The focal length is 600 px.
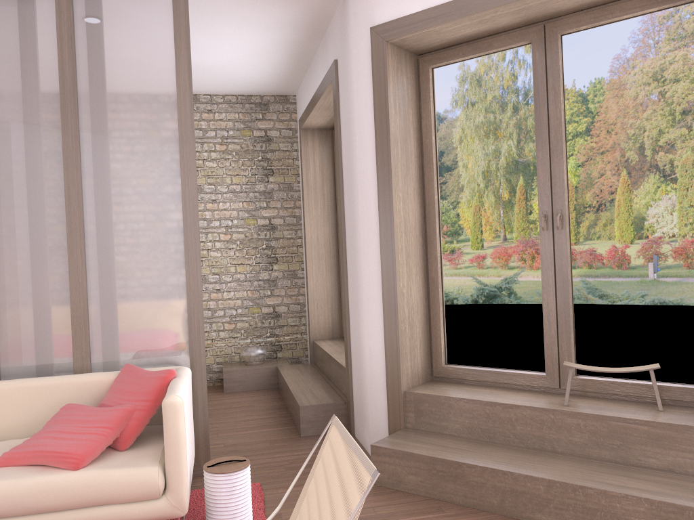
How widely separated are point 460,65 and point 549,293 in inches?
63.5

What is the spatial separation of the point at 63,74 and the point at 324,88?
204 cm

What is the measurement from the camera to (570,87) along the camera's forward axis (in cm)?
357

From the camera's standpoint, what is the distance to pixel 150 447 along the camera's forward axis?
10.2 ft

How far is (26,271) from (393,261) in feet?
7.55

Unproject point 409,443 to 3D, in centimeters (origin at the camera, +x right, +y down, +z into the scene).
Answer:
(38, 110, 360)

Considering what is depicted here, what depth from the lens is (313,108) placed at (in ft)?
18.4

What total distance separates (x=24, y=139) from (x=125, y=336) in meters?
1.37

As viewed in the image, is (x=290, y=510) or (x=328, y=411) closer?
(x=290, y=510)

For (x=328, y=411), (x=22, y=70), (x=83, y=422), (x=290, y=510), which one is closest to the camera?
(x=83, y=422)

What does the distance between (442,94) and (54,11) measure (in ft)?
8.33

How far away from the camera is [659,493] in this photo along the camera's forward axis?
2723 mm

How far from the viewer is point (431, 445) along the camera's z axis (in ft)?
11.7

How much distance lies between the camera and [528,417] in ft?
11.2

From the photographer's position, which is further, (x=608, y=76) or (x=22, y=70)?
(x=22, y=70)

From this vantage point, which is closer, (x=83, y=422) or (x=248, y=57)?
(x=83, y=422)

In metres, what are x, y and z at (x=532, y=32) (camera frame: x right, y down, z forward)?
(1.14, -1.40, 3.69)

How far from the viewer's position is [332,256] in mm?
6521

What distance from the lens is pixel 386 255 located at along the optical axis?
3.94 metres

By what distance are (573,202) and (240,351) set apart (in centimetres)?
428

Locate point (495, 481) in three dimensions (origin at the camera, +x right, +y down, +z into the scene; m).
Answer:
(0.77, 1.16, 3.13)

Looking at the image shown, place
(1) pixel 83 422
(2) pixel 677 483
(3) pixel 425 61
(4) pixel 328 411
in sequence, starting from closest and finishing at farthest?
(2) pixel 677 483, (1) pixel 83 422, (3) pixel 425 61, (4) pixel 328 411

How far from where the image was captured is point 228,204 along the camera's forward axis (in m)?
6.72
